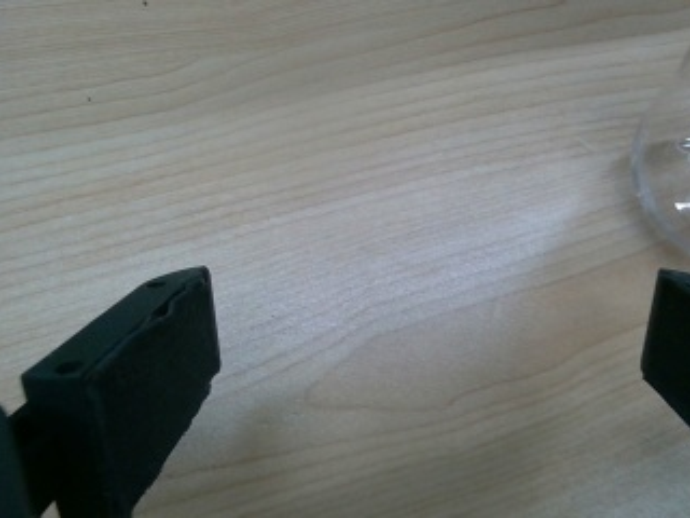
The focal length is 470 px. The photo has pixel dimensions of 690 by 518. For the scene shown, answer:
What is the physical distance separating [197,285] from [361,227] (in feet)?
0.213

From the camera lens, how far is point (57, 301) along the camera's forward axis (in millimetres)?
130

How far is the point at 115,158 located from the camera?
0.154 m

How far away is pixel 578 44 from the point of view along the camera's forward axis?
18.1cm

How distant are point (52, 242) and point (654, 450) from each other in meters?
0.169

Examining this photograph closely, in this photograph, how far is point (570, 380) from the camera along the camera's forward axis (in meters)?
0.115

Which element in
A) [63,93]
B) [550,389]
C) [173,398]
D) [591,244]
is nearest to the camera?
[173,398]

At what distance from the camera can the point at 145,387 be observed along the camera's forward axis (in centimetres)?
7.0

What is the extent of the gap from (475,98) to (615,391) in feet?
0.356

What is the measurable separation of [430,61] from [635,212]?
3.61 inches

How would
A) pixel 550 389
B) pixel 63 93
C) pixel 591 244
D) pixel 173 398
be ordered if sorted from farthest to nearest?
pixel 63 93 → pixel 591 244 → pixel 550 389 → pixel 173 398

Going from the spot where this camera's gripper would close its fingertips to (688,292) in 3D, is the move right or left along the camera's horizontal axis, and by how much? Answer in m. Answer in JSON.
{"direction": "right", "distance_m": 0.041}

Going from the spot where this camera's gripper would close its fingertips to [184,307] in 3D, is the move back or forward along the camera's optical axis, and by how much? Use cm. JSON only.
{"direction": "back", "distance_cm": 3.2}

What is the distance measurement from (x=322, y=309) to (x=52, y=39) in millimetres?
152

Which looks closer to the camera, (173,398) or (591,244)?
(173,398)

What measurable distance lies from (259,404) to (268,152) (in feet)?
0.264

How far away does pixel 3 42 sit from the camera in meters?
0.183

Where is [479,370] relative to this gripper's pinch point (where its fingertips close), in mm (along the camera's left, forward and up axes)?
(-16, 5, -21)

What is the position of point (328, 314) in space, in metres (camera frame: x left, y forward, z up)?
(0.004, 0.126, -0.015)

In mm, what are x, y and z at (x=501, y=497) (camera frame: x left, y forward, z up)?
(-36, 103, -54)

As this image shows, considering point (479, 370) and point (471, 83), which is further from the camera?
point (471, 83)

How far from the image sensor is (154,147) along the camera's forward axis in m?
0.156

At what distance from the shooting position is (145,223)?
5.59 inches

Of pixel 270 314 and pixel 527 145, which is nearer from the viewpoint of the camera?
pixel 270 314

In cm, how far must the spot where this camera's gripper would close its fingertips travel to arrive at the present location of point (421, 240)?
2.8

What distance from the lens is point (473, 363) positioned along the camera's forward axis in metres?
0.119

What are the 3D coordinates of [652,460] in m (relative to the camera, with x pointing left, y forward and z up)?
(-0.073, 0.106, -0.048)
